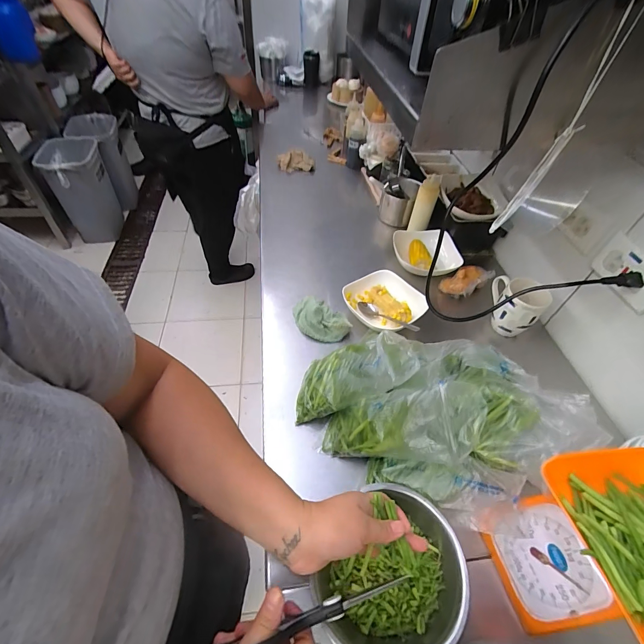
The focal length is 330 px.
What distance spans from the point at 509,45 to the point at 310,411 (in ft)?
1.653

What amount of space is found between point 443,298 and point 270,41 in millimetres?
1472

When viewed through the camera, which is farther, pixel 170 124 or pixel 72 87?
pixel 72 87

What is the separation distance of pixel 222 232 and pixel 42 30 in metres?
1.266

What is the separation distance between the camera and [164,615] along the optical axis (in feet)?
0.850

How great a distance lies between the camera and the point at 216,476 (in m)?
0.319

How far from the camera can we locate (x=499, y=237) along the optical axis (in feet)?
2.698

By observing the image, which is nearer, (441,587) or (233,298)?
(441,587)

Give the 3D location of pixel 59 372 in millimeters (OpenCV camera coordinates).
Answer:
(-173, 33, 220)

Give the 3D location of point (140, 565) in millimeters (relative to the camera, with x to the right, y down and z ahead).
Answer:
(-138, 185, 254)

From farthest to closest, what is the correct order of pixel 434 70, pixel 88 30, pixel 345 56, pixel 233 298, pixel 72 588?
pixel 233 298 > pixel 345 56 > pixel 88 30 > pixel 434 70 > pixel 72 588

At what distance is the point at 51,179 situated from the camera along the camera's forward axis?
1.650 meters

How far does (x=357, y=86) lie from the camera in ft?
4.897

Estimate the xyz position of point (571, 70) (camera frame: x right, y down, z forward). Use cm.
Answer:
(27.5, -27.7, 36.9)

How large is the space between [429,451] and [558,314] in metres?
0.468

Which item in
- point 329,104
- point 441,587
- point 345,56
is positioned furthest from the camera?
point 329,104

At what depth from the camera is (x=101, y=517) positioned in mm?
199

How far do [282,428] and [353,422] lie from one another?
0.424ft

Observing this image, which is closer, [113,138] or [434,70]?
[434,70]

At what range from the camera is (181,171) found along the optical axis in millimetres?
1315

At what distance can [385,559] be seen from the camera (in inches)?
16.00

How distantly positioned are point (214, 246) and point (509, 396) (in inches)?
65.39

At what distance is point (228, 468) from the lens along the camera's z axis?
1.066 feet
